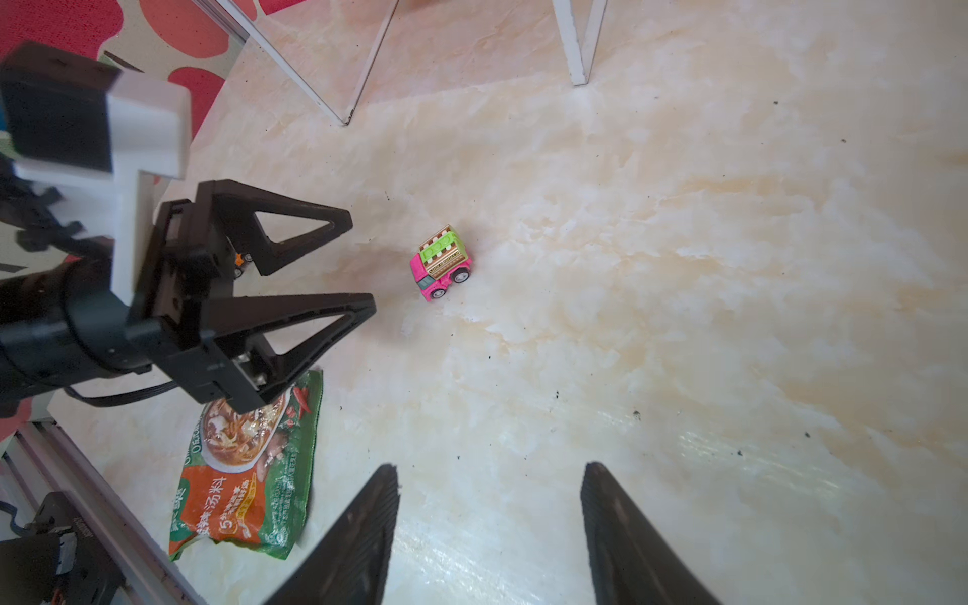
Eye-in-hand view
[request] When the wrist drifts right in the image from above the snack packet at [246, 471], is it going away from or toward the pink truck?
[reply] toward
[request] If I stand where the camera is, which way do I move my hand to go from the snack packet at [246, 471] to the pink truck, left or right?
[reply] right
